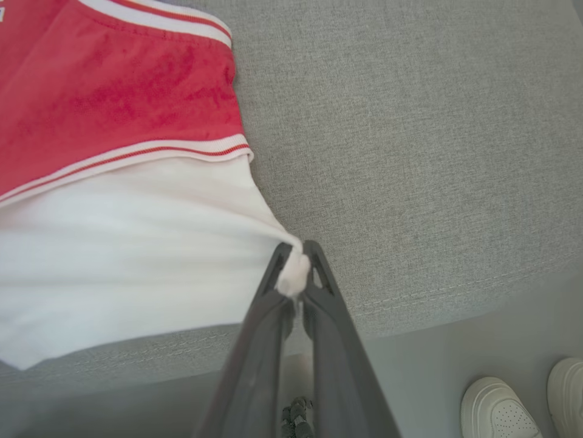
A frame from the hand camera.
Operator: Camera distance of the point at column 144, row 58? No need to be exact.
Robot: 177 mm
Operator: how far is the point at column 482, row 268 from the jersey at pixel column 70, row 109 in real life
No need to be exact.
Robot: 265 mm
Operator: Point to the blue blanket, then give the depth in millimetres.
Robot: I can't see the blue blanket here.
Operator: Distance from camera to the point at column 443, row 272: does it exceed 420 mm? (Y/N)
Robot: N
